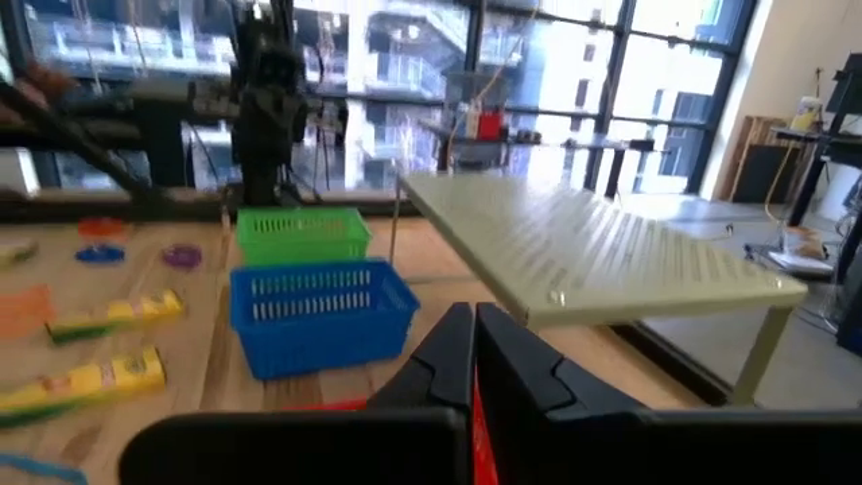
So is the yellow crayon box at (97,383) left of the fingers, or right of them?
Left
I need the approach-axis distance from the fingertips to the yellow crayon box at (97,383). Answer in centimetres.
16.1 cm
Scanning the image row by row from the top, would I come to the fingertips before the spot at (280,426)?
Yes
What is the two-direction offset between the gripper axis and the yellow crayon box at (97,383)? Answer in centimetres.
26.0 cm to the left, 15.1 cm down
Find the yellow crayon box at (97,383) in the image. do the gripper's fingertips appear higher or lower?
Higher
